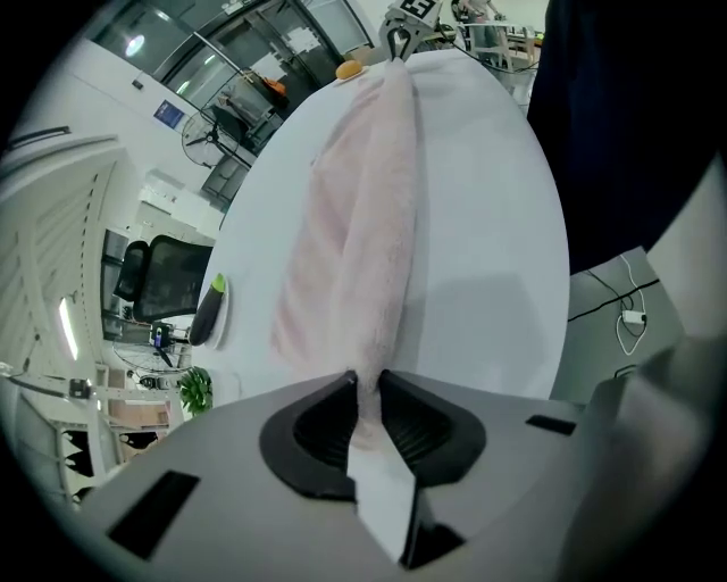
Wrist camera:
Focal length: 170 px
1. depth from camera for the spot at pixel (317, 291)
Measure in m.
approx. 0.156 metres
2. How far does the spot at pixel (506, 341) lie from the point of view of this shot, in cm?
approx. 9.2 centimetres
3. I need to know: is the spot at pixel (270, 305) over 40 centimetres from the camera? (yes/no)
no
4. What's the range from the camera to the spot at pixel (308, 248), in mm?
approx. 172 millimetres
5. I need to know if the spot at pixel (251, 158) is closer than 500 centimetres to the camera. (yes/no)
yes
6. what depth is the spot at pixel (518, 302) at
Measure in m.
approx. 0.094 metres
